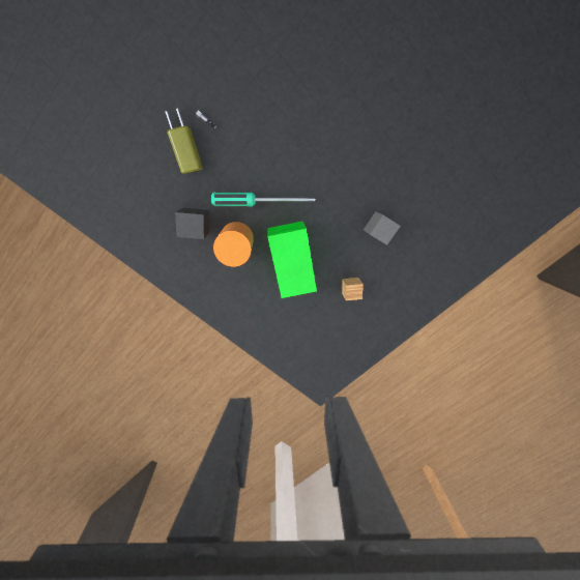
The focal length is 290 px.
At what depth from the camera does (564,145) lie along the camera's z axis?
0.37 m

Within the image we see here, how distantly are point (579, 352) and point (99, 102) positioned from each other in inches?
93.15

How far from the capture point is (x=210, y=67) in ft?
1.04

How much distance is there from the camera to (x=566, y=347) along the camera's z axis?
5.342 ft

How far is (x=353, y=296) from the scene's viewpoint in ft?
1.36

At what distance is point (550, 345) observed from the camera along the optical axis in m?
1.61

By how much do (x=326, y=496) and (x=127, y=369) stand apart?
139.0cm

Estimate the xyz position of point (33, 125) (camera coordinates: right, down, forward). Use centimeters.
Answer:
(-29.3, -18.8, 32.9)

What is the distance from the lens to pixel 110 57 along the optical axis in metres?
0.31

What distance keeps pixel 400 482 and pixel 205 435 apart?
1.42 metres

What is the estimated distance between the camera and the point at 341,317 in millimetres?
457

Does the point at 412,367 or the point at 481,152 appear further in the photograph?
the point at 412,367

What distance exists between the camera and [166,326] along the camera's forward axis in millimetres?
1419

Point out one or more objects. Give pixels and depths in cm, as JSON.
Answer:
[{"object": "cylinder", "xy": [233, 244], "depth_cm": 34.4}, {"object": "cube", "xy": [381, 228], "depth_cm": 37.3}, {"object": "plug", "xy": [183, 146], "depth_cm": 33.0}, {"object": "screwdriver", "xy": [244, 199], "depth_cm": 35.9}, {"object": "bolt", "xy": [204, 118], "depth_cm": 33.0}, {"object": "block", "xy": [292, 259], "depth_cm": 36.3}]

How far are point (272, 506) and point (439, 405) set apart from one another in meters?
1.34

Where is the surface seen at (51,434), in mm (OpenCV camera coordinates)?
(-1379, 835, 1662)

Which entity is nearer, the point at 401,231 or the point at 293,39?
the point at 293,39

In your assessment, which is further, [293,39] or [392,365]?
[392,365]
